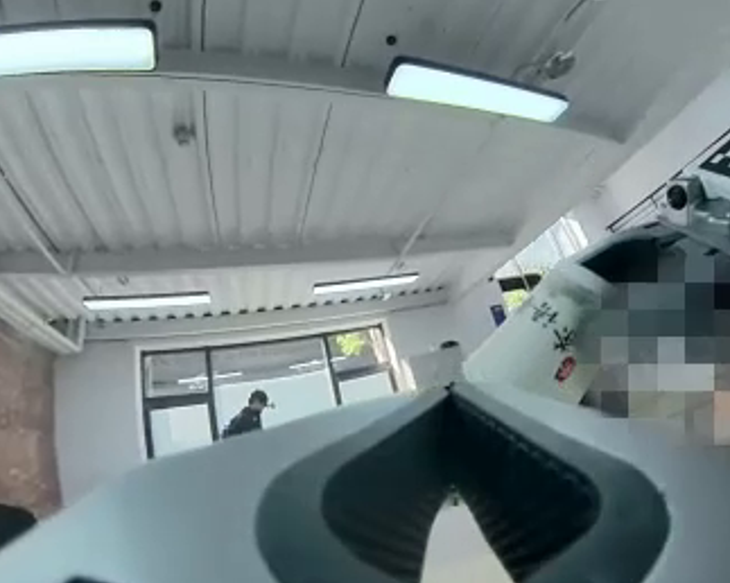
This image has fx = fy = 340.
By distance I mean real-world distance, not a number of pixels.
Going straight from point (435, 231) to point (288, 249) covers 146 cm.
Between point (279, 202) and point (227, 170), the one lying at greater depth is point (279, 202).
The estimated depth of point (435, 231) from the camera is 342 cm.
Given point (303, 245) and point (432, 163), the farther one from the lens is point (303, 245).
